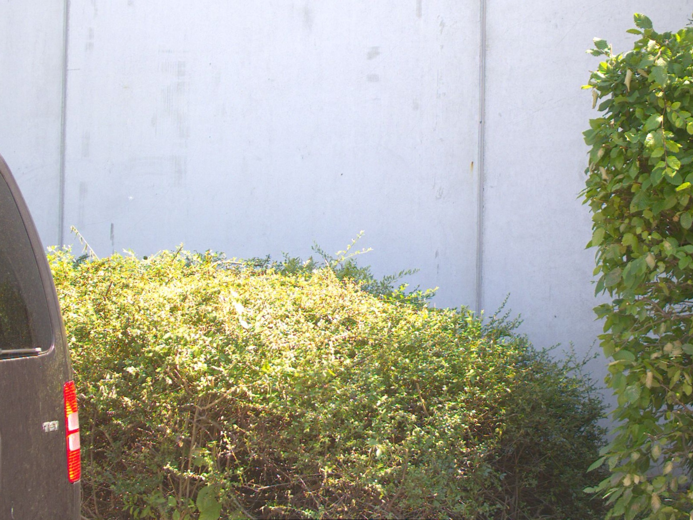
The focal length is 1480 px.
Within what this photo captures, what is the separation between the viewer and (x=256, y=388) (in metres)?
5.06

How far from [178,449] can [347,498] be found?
0.66m

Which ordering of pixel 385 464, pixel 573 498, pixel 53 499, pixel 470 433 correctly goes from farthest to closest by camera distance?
1. pixel 573 498
2. pixel 470 433
3. pixel 385 464
4. pixel 53 499

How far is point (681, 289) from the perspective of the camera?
4.57 m

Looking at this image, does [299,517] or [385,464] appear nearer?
[385,464]

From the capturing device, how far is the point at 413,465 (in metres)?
5.15

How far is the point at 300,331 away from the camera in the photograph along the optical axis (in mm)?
5486

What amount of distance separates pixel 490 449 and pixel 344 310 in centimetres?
89

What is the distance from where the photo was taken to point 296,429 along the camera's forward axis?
16.4 ft

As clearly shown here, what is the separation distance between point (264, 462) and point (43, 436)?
98 cm

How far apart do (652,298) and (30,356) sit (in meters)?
1.87

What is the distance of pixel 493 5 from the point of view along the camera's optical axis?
7403mm

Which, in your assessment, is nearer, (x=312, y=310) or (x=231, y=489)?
(x=231, y=489)

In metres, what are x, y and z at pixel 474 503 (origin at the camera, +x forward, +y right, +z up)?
(5.15, 0.44, -0.84)

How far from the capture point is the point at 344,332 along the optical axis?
547 centimetres

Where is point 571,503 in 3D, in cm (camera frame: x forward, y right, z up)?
(601, 91, -98)

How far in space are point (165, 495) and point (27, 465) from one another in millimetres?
1182

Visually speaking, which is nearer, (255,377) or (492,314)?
(255,377)

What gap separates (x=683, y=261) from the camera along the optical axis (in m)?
4.72

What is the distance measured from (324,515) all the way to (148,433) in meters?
0.71

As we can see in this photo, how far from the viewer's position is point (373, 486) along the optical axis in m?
4.89

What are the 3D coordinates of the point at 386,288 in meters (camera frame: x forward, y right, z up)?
(7.73, 0.21, -0.15)

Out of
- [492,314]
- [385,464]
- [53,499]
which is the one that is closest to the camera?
[53,499]
